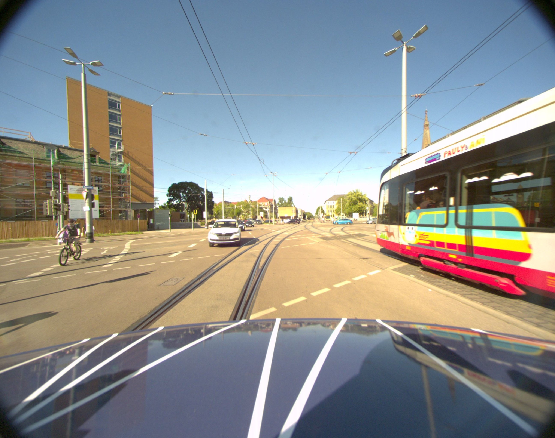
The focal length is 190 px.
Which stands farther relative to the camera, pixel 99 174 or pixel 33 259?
pixel 99 174

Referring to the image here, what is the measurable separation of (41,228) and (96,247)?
20239 mm

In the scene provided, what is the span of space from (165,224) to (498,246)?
4746 cm

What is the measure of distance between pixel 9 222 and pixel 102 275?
2964 cm

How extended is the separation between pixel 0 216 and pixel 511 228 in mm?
45999

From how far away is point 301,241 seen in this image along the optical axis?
14.0m

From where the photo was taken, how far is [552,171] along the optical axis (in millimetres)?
4278

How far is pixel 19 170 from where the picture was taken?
2667cm

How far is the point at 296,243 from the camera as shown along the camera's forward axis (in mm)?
13185

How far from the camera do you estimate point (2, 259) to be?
9960 mm

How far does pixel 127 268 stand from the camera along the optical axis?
7.49 metres

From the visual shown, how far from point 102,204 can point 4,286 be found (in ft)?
111

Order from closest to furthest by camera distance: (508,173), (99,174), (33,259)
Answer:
(508,173), (33,259), (99,174)

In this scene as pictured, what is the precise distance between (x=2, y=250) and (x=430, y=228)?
23732 millimetres

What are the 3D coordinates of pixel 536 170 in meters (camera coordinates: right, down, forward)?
(5.85, -1.14, 4.43)

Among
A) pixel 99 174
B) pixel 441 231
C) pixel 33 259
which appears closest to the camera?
pixel 441 231

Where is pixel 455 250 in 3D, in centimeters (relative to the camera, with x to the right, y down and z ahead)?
(372, 62, 410)

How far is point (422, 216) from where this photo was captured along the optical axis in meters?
4.98

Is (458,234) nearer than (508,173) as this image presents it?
Yes

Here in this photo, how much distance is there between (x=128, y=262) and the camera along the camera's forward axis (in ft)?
27.7

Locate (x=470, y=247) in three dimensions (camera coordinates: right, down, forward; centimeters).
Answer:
(372, 52, 378)

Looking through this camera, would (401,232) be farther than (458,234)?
Yes

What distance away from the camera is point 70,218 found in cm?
2872
